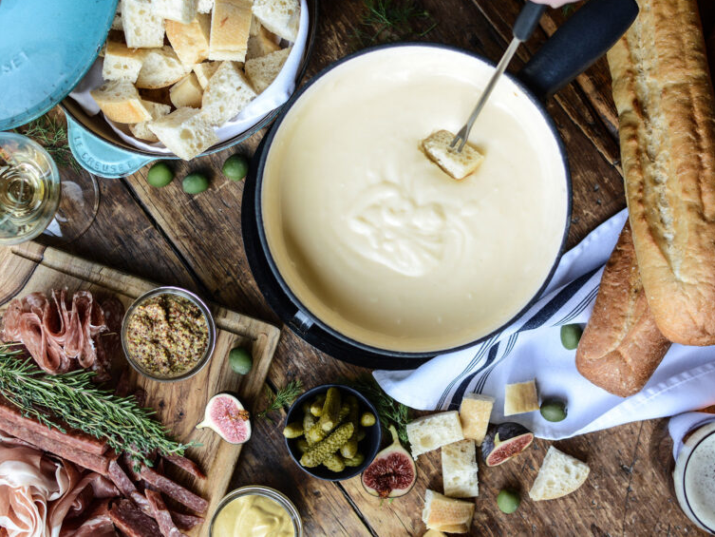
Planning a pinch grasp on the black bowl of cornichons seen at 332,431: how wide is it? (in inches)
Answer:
3.0 in.
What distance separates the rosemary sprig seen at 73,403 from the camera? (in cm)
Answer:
66.7 cm.
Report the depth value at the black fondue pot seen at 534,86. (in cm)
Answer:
53.4 cm.
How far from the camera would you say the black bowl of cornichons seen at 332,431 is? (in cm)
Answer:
64.6 cm.
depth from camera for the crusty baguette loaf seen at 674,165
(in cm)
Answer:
56.6 cm.
